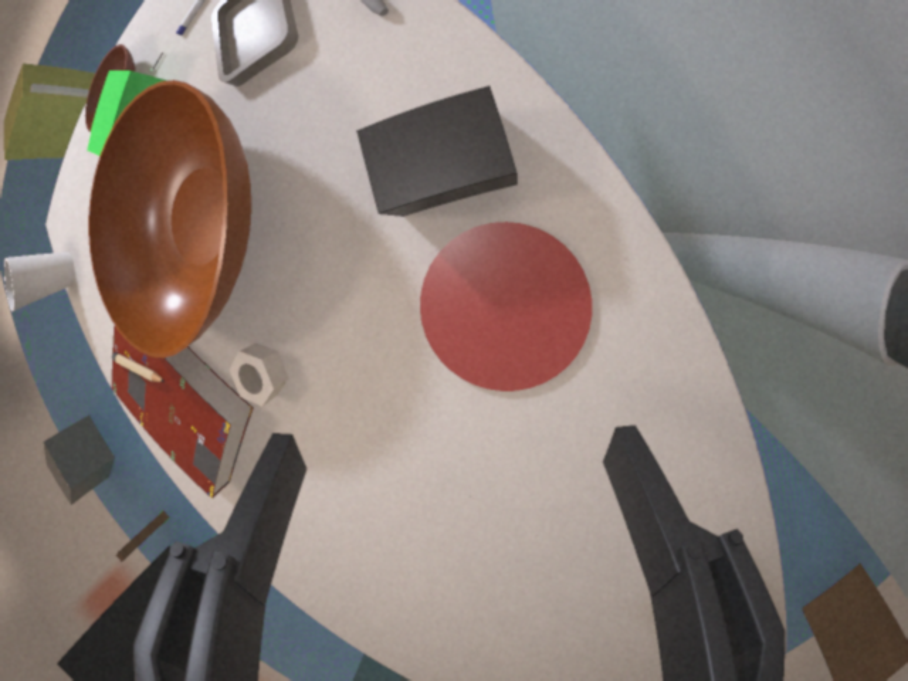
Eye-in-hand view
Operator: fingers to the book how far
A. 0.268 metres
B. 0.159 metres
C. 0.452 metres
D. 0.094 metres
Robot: A
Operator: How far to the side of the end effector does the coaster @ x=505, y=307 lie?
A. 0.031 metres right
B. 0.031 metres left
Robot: A
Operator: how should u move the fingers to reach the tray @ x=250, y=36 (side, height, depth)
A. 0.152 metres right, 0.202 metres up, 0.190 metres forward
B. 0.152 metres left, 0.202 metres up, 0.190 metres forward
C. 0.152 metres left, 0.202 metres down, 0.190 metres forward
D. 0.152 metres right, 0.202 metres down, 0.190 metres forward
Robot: B
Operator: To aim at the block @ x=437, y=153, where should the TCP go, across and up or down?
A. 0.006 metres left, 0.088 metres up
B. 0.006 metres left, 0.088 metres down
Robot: A
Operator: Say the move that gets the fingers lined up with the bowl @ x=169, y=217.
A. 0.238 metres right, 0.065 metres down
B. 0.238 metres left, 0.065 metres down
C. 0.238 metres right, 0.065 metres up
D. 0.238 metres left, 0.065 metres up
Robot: D
